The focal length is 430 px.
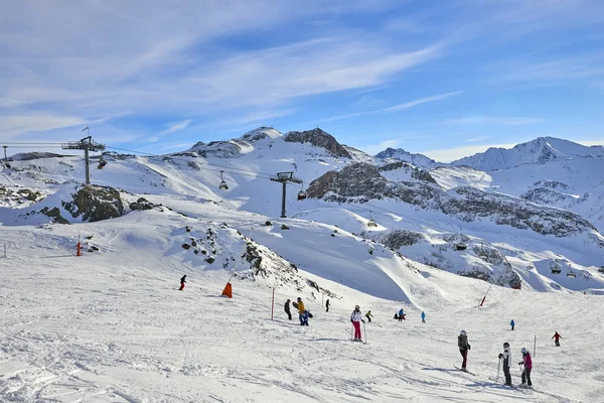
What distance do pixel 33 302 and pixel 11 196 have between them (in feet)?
114

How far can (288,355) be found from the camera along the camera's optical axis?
45.9ft

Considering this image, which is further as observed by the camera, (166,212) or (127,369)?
(166,212)

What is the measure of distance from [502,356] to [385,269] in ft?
95.0

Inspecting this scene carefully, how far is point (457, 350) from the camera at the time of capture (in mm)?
20094

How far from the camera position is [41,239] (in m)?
31.7

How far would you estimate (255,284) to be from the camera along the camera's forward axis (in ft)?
102

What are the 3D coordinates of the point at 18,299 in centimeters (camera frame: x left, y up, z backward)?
(1152, -399, -1750)

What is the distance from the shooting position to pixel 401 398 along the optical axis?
10820 mm

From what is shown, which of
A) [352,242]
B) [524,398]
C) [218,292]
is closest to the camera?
[524,398]

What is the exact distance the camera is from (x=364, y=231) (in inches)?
3063

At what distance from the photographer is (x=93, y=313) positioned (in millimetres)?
16594

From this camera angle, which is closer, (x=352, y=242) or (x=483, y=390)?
(x=483, y=390)

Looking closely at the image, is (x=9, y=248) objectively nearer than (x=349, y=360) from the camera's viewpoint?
No

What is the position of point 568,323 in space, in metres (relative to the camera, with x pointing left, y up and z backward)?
(-20.26, -9.31, -32.75)

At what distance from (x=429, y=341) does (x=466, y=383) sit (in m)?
8.56

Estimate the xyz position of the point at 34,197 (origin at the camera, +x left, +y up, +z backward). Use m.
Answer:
(29.86, 0.39, -48.09)

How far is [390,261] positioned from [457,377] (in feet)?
103

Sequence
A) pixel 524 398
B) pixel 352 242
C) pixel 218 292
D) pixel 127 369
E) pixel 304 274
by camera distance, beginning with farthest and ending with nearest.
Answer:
1. pixel 352 242
2. pixel 304 274
3. pixel 218 292
4. pixel 524 398
5. pixel 127 369

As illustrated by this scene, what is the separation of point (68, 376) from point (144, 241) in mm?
25357

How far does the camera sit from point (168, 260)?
31.5 metres

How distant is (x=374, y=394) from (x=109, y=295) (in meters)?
14.9

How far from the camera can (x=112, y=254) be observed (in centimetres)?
3117
